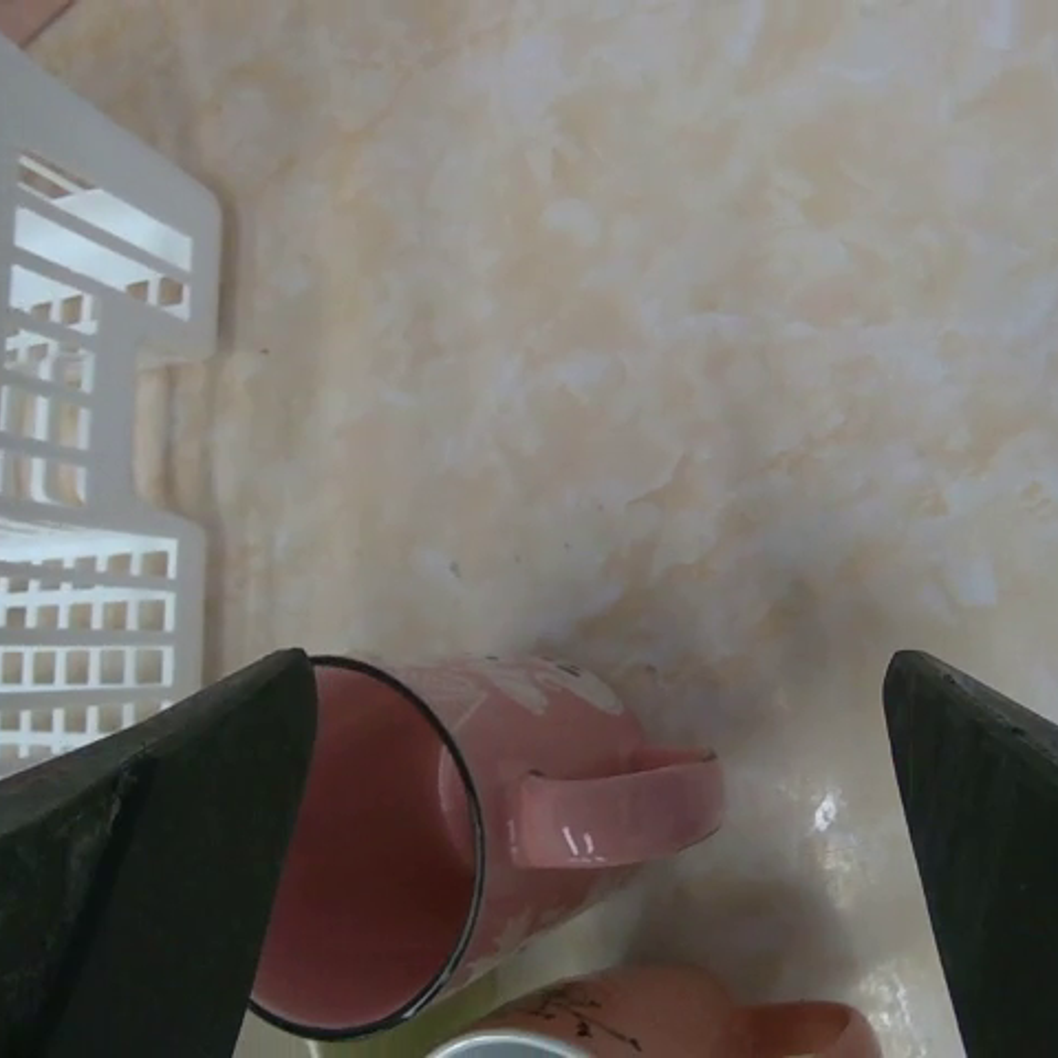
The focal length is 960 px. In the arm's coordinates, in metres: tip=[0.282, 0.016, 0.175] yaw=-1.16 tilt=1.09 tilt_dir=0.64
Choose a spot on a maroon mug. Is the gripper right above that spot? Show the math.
Maroon mug: at (417, 882)
Spot straight below the gripper: (809, 684)
Offset right in the picture ≈ -0.110 m
Offset up in the picture ≈ -0.060 m
Picture right, in the arm's axes = (cos(yaw), sin(yaw)) = (cos(-1.16), sin(-1.16)) = (0.399, -0.917)
Picture up, in the arm's axes = (-sin(yaw), cos(yaw)) = (0.917, 0.399)
Move = offset right × picture right + offset up × picture up = -0.110 × (0.399, -0.917) + (-0.060) × (0.917, 0.399) = (-0.099, 0.077) m
Target = tip + move = (0.282, 0.016) + (-0.099, 0.077) = (0.183, 0.093) m
Length of the move = √((-0.099)² + 0.077²) = 0.125 m
Lined up (within 0.02 m)? 0.125 ≥ 0.02, so no
